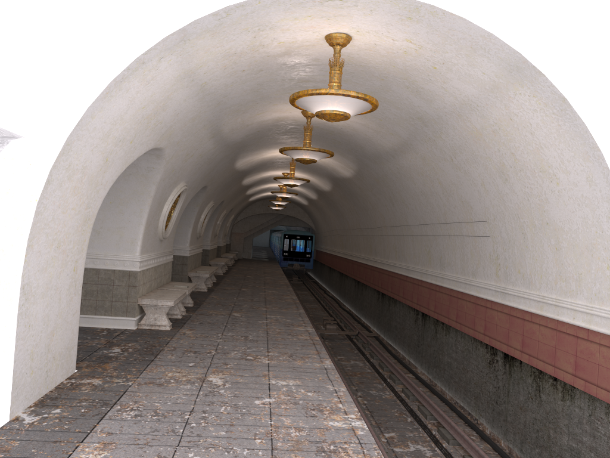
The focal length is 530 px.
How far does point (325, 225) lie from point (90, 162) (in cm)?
2273

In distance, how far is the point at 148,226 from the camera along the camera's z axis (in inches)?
358

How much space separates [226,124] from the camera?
9055mm

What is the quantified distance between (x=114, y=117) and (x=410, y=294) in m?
8.84

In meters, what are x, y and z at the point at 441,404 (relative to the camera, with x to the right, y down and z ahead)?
(2.41, 3.08, 9.31)

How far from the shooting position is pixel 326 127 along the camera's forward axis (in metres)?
10.8

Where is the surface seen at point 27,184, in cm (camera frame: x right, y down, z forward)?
(-331, -53, 628)

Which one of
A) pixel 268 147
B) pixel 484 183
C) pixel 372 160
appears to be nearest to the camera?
pixel 484 183

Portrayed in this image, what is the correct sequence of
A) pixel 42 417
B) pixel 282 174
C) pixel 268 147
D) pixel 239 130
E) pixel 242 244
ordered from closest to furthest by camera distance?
pixel 42 417, pixel 239 130, pixel 268 147, pixel 282 174, pixel 242 244

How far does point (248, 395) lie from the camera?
224 inches

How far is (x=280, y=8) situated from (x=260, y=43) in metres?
0.87

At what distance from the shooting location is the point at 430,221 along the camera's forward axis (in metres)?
10.7

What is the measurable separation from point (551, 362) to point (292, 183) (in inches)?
354

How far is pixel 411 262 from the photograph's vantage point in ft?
40.8

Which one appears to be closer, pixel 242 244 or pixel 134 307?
pixel 134 307

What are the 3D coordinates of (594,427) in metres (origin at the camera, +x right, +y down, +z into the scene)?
(3.08, 2.11, 5.63)

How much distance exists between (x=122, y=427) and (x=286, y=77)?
16.2ft

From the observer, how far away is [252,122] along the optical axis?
9.81m

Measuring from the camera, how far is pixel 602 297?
547cm

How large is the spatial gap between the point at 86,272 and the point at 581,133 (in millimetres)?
7488

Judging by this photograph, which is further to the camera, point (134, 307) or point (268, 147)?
point (268, 147)

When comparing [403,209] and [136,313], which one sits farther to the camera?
[403,209]

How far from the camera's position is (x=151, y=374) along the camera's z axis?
6230 millimetres
